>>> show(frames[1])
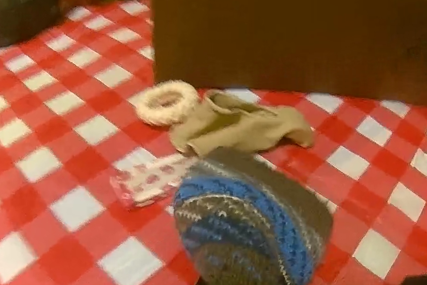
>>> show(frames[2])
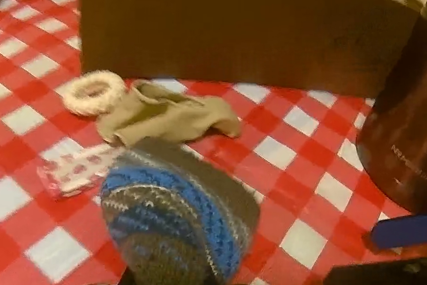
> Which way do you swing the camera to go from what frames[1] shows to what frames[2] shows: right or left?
right
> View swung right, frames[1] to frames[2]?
yes
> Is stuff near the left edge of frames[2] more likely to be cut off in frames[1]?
no
